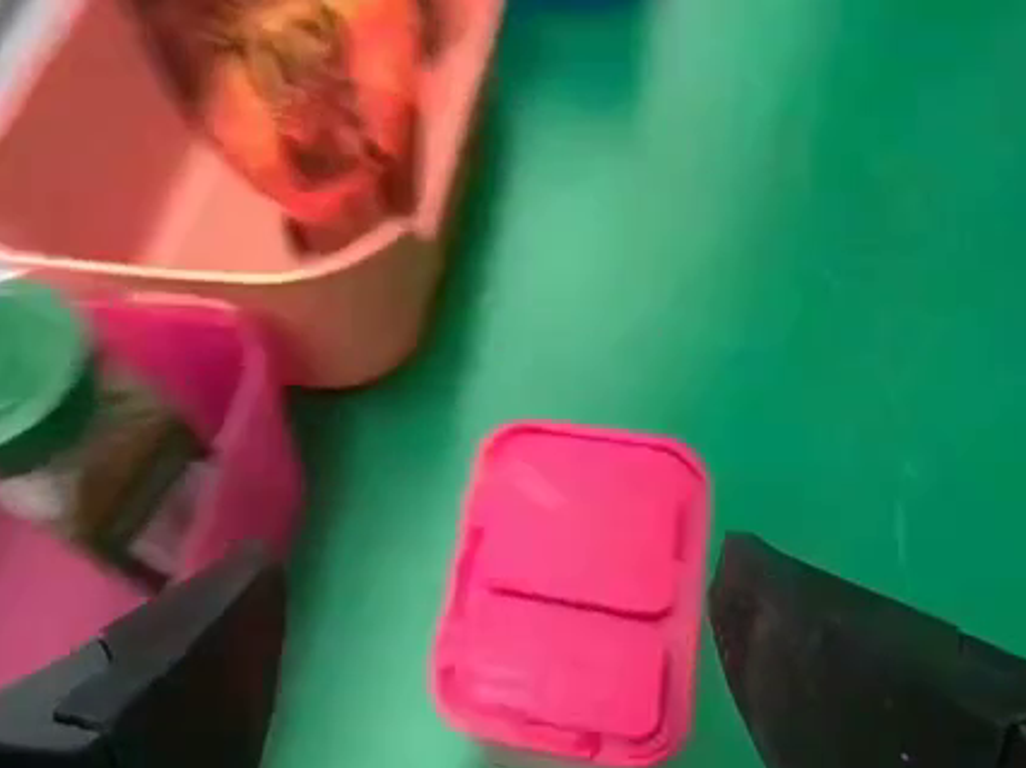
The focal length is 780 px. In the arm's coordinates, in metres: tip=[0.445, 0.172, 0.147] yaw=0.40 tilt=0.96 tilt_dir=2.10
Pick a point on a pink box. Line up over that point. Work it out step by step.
Pink box: pixel (574, 591)
Spot straight below the gripper: (524, 674)
Error right in the image ~ 0.011 m
Error up in the image ~ 0.015 m
Image right, in the arm's axes = (cos(yaw), sin(yaw)) = (cos(0.40), sin(0.40)) = (0.921, 0.389)
Image up, in the arm's axes = (-sin(yaw), cos(yaw)) = (-0.389, 0.921)
Move = error right * image right + error up * image up = 0.011 * (0.921, 0.389) + 0.015 * (-0.389, 0.921) = (0.004, 0.018) m
Goal = tip + move = (0.445, 0.172) + (0.004, 0.018) = (0.449, 0.190) m
Length of the move = sqrt(0.004**2 + 0.018**2) = 0.018 m
Lined up before the move (within 0.02 m)? 0.018 < 0.02, so yes
